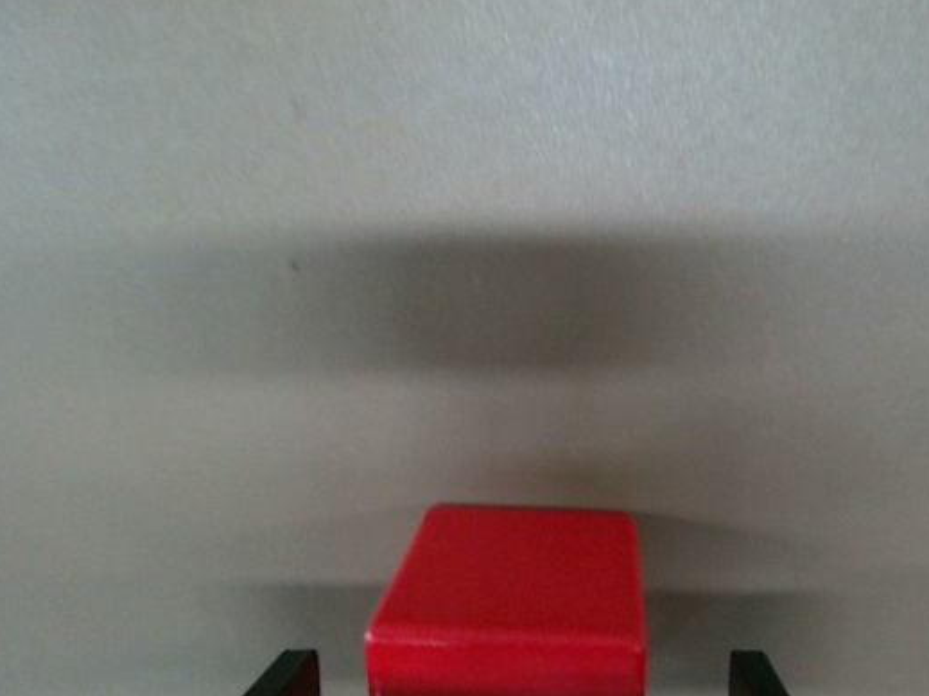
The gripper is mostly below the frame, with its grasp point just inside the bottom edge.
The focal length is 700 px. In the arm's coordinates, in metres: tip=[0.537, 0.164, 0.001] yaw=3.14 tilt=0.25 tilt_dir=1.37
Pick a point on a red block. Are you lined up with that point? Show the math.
Red block: pixel (506, 630)
Going straight down, the gripper lands at: (527, 667)
Gap right in the picture ≈ 0.003 m
Gap up in the picture ≈ 0.042 m
Picture right, in the arm's axes = (cos(yaw), sin(yaw)) = (cos(3.14), sin(3.14)) = (-1.000, 0.002)
Picture up, in the arm's axes = (-sin(yaw), cos(yaw)) = (-0.002, -1.000)
Move = gap right × picture right + gap up × picture up = 0.003 × (-1.000, 0.002) + 0.042 × (-0.002, -1.000) = (-0.003, -0.042) m
New position = tip + move = (0.537, 0.164) + (-0.003, -0.042) = (0.534, 0.122) m
Distance to move = √((-0.003)² + (-0.042)²) = 0.042 m
Lined up (within 0.02 m)? 0.042 ≥ 0.02, so no
